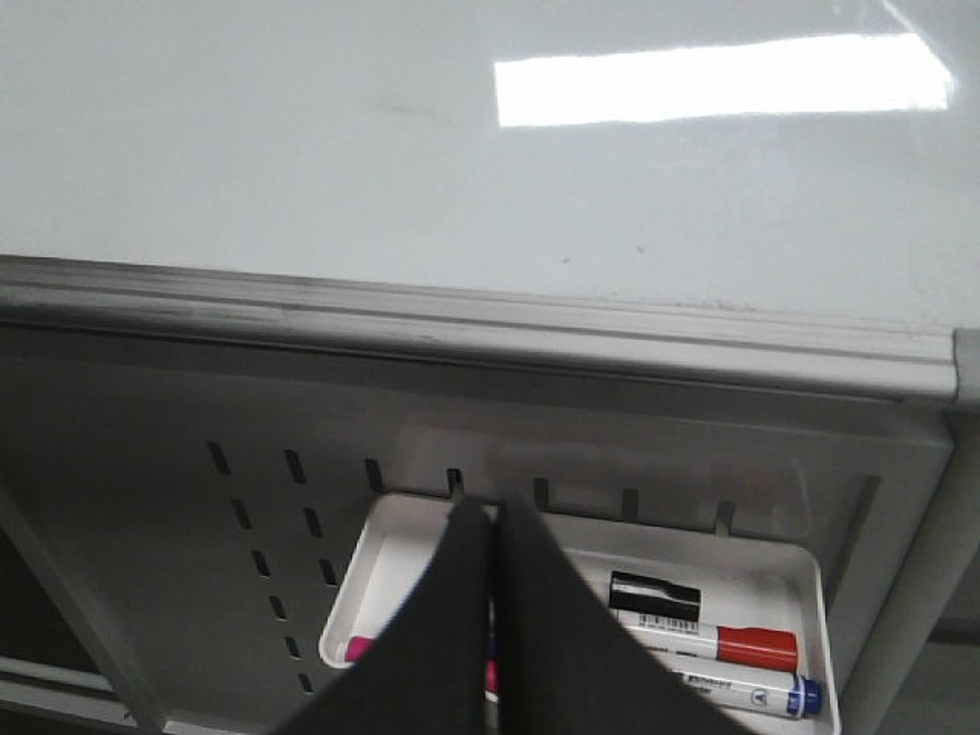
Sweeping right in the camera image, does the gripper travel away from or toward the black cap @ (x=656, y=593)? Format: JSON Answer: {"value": "toward"}
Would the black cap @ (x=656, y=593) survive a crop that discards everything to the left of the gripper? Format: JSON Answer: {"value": "yes"}
